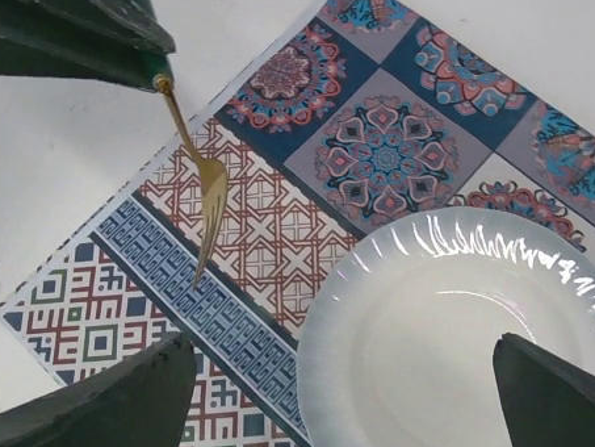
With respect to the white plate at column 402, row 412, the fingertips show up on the left side of the frame.
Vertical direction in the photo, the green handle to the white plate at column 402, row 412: down.
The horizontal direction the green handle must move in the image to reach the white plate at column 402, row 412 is right.
